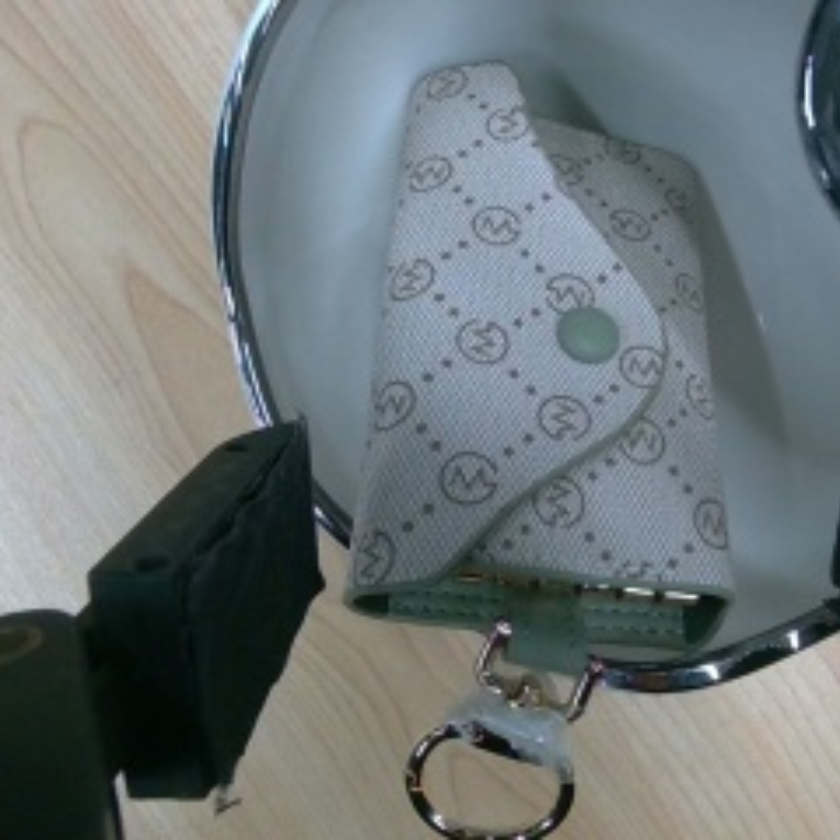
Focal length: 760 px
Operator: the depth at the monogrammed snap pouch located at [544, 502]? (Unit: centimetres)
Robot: 11.9 centimetres
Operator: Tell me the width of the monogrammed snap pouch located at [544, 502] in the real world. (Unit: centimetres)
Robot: 5.9 centimetres
